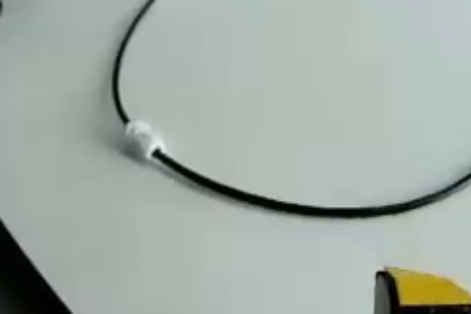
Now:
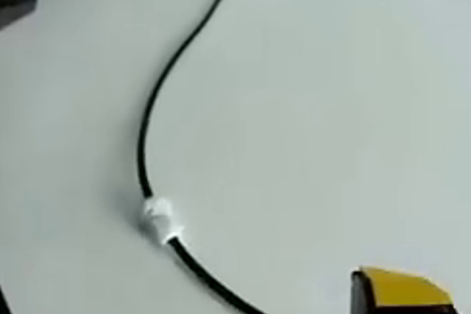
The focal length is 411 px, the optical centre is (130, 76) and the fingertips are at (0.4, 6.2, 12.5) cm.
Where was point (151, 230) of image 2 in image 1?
[136, 150]
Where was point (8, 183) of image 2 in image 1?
[2, 144]
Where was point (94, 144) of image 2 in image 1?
[73, 99]
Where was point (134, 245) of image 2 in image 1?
[123, 165]
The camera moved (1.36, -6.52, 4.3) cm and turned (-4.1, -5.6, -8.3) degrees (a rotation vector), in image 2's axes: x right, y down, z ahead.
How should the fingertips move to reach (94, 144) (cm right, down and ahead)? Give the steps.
Same point in image 1: (73, 99)
Lens distortion: small
Without the rotation = (73, 99) rotated by (4.1, 5.6, 8.3) degrees = (113, 64)
Parallax in y = 64 − 144 = -80 px
Pixels from centre = 64 − 76 = -12 px
Depth = (focal length × move down − pixels from centre × move ahead) ÷ parallax = (411 × (-6.52) − (-12) × 4.3) ÷ (-80) = (-2679.72 − (-51.6)) ÷ (-80) = -2628.12 ÷ (-80) = 32.9 cm
Right of the camera = (x − centre x) × depth ÷ focal length = (94 − 130) × 32.9 ÷ 411 = -2.9 cm
Down from the camera = (y − centre y) × depth ÷ focal length = (144 − 76) × 32.9 ÷ 411 = 5.4 cm
Offset = (right, down, depth) − fingertips = (-2.9, 5.4, 32.9) − (0.4, 6.2, 12.5) = (-3.3, -0.8, 20.4) cm
Between the fingers? no
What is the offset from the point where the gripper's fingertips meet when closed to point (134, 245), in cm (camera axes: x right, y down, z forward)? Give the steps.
Same point in image 1: (123, 165)
Lens distortion: too large to triangulate
Depth by eye ≈ 25.1 cm
Right of the camera ≈ 0.3 cm
Down from the camera ≈ 11.0 cm
Offset = (right, down, depth) − fingertips = (0.3, 11.0, 25.1) − (0.4, 6.2, 12.5) = (-0.1, 4.8, 12.6) cm
Between the fingers? no
